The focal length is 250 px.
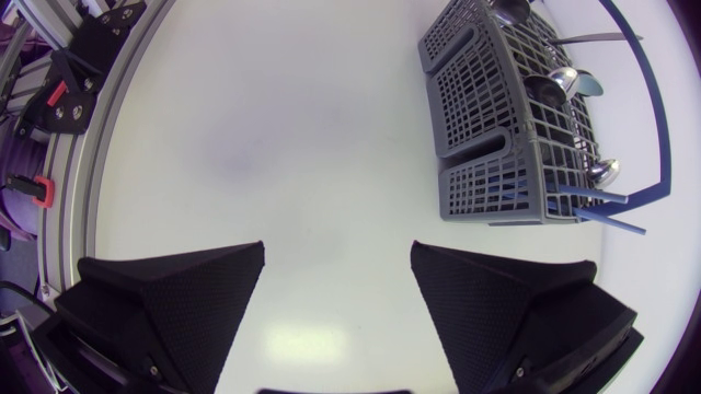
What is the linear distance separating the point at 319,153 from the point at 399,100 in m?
0.100

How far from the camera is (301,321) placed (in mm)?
188

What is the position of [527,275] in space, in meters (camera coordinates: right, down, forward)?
(0.045, 0.022, 0.045)

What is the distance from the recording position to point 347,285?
0.658ft

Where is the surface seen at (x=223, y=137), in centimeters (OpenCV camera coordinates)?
(-10.1, -4.1, 19.7)

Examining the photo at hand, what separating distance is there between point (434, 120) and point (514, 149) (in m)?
0.109

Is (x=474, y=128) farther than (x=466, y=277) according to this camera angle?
Yes

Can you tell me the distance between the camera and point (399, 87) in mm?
240

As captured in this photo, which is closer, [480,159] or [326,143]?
[480,159]

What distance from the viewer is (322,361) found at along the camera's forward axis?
185 millimetres

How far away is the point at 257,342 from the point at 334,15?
34.3 centimetres

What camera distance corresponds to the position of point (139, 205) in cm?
17.1

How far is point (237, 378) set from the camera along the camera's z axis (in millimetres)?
165

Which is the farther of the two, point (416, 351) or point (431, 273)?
point (416, 351)

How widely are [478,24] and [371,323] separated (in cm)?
27.5

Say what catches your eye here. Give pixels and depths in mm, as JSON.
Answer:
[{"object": "basket", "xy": [515, 120], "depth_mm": 132}]

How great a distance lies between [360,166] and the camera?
0.218 m

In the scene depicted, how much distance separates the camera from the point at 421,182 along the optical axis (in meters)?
0.228
